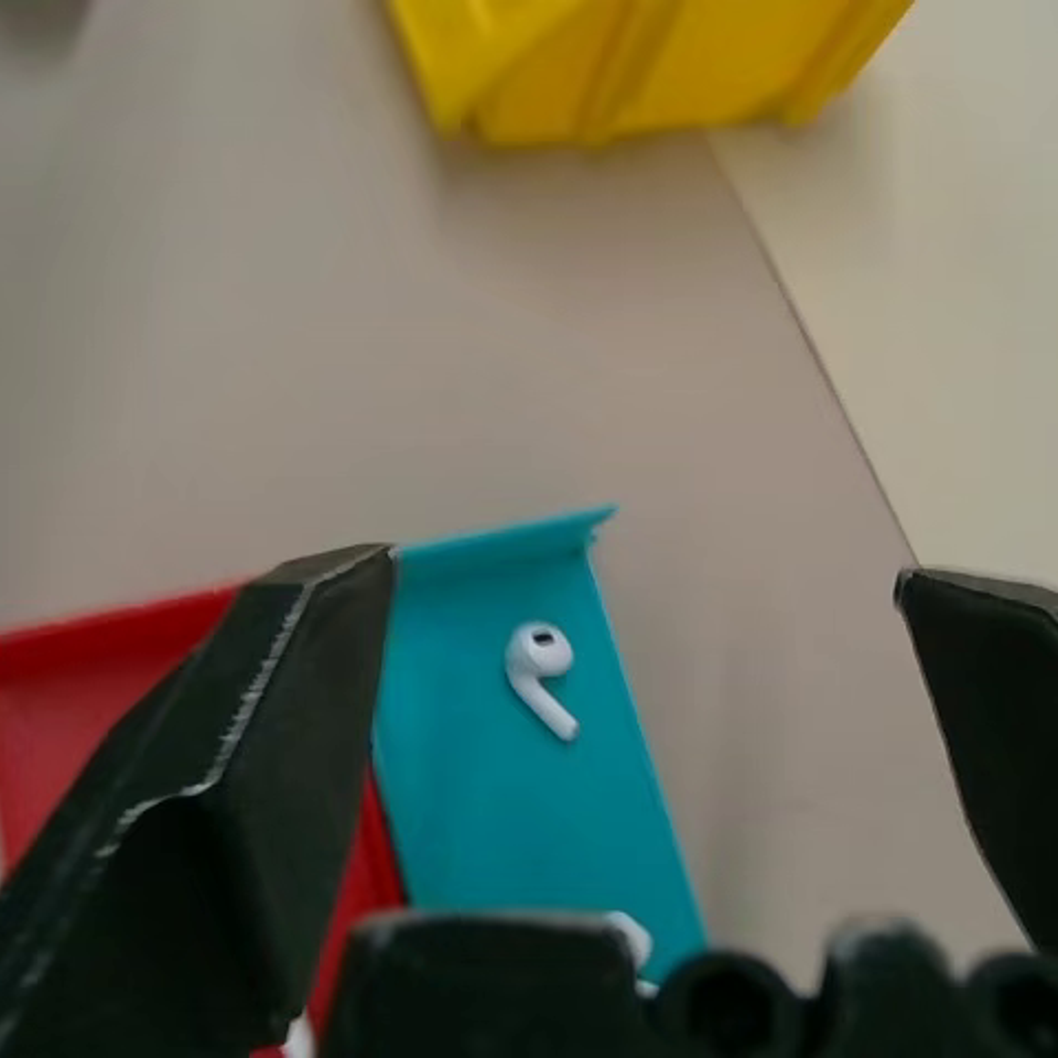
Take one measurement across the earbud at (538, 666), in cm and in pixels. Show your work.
Actual size ≈ 2.3 cm
Opposite edges: (535, 623), (544, 724)
Size in pixels = √((544 - 535)² + (724 - 623)²) = 101 px
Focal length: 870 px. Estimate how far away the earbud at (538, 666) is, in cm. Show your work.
Depth = focal length × actual size / size in pixels = 870 × 2.3 / 101 = 19.8 cm
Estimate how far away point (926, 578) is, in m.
0.096
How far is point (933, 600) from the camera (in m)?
0.094
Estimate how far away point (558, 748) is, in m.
0.202
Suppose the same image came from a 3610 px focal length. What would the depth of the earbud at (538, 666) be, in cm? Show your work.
Depth = focal length × actual size / size in pixels = 3610 × 2.3 / 101 = 82.2 cm
